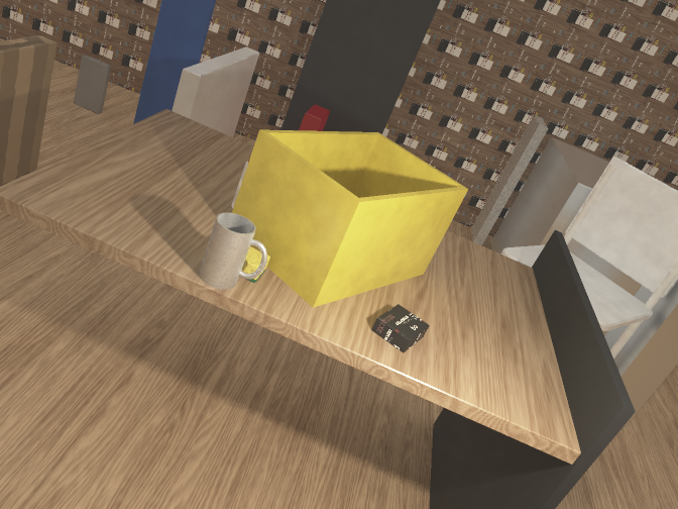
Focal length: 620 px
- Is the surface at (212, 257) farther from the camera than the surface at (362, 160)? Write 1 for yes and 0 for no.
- 0
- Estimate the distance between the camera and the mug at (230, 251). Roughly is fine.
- about 1009 millimetres
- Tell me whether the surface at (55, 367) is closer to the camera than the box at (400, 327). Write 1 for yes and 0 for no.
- 0
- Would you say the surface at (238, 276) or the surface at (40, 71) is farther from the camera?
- the surface at (40, 71)
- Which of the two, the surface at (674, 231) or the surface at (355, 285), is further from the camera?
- the surface at (674, 231)
